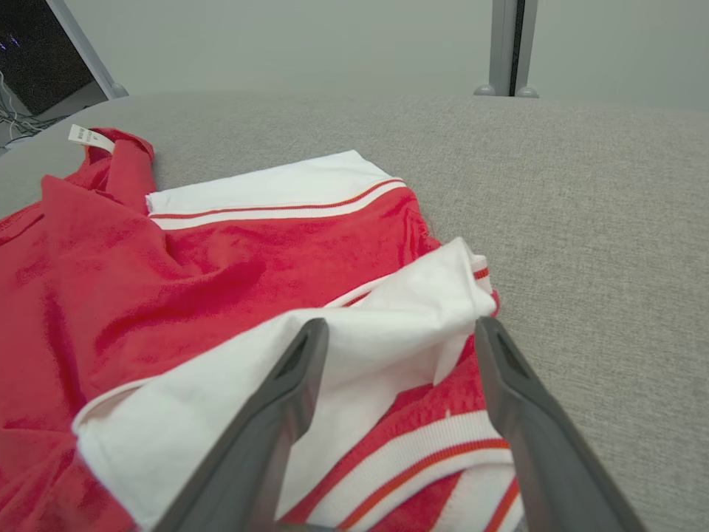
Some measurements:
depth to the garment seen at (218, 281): 7.2 inches.
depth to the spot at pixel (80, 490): 5.2 inches.
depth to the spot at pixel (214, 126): 14.6 inches.
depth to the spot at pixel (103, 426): 4.0 inches.
